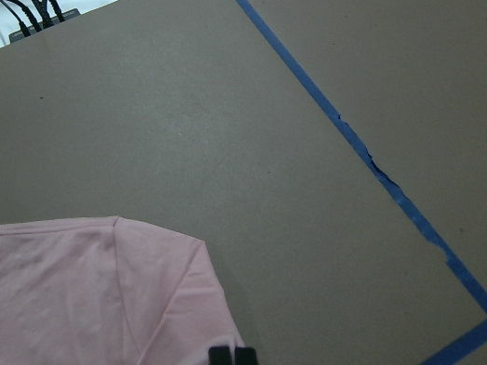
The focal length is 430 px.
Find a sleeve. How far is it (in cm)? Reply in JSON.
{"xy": [178, 316], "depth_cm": 28.6}
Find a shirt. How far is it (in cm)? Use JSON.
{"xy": [114, 290], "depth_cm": 29.9}
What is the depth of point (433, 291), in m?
0.29
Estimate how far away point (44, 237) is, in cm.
32.2
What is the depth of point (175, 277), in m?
0.30
